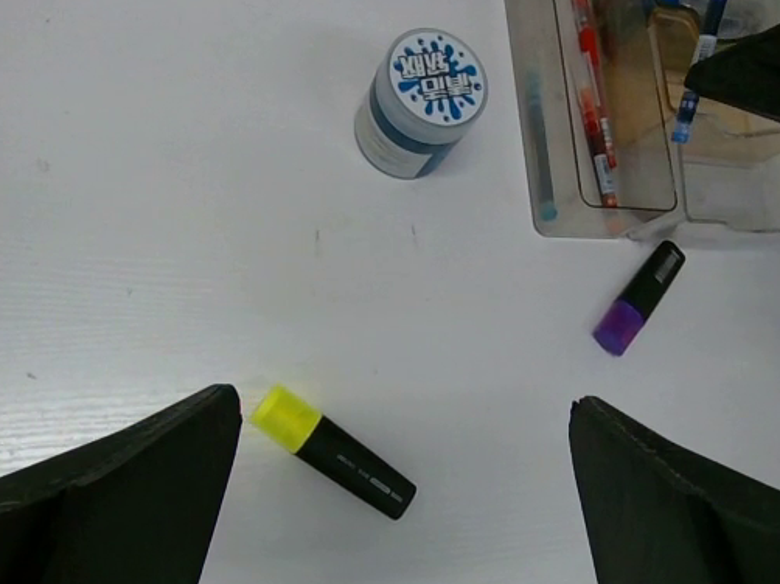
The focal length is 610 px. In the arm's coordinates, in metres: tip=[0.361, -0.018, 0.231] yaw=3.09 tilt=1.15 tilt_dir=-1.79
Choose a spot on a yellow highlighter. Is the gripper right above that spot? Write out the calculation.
Yellow highlighter: at (330, 452)
Where the gripper would land: (286, 447)
Gap right in the picture: about 0.023 m
Gap up in the picture: about -0.003 m
Picture right, in the arm's axes = (cos(yaw), sin(yaw)) = (cos(3.09), sin(3.09)) = (-0.999, 0.052)
Picture up, in the arm's axes = (-sin(yaw), cos(yaw)) = (-0.052, -0.999)
Move = gap right * picture right + gap up * picture up = 0.023 * (-0.999, 0.052) + (-0.003) * (-0.052, -0.999) = (-0.023, 0.004) m
New position = tip + move = (0.361, -0.018) + (-0.023, 0.004) = (0.338, -0.014) m
Length of the move = sqrt((-0.023)^2 + 0.004^2) = 0.023 m
Lined up (within 0.02 m)? 0.023 >= 0.02, so no
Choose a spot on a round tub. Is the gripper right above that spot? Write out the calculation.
Round tub: at (423, 101)
Where the gripper would land: (286, 447)
Gap right in the picture: about 0.055 m
Gap up in the picture: about 0.190 m
Picture right, in the arm's axes = (cos(yaw), sin(yaw)) = (cos(3.09), sin(3.09)) = (-0.999, 0.052)
Picture up, in the arm's axes = (-sin(yaw), cos(yaw)) = (-0.052, -0.999)
Move = gap right * picture right + gap up * picture up = 0.055 * (-0.999, 0.052) + 0.190 * (-0.052, -0.999) = (-0.065, -0.187) m
New position = tip + move = (0.361, -0.018) + (-0.065, -0.187) = (0.296, -0.205) m
Length of the move = sqrt((-0.065)^2 + (-0.187)^2) = 0.198 m
Lined up (within 0.02 m)? 0.198 >= 0.02, so no
